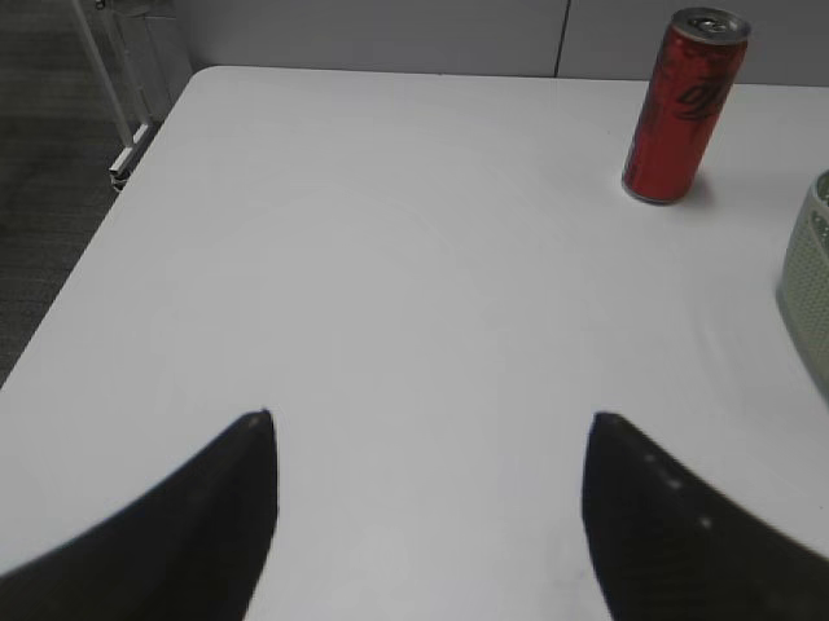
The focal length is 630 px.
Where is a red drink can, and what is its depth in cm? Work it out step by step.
Location: (706, 39)
Edge pixels: (648, 93), (718, 117)
Size in pixels = sqrt((718 - 648)^2 + (117 - 93)^2) = 74 px
Physical size: about 5.3 cm
Depth = focal length * physical size / size in pixels = 630 * 5.3 / 74 = 45.1 cm
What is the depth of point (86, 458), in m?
0.382
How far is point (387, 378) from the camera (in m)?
0.420
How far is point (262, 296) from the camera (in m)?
0.470
